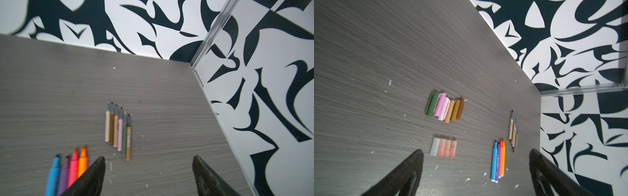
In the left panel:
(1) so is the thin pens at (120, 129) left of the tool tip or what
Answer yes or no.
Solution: yes
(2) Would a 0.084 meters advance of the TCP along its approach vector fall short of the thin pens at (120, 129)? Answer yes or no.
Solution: yes
